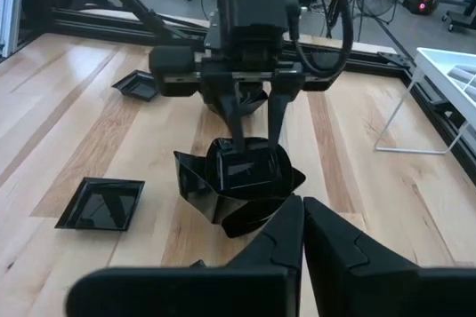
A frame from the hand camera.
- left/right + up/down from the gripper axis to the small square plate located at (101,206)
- To center the small square plate located at (101,206) on the tool axis, the gripper moves 7.4 inches left and 3.6 inches down.
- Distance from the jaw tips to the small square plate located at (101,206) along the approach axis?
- 6.2 inches ahead.
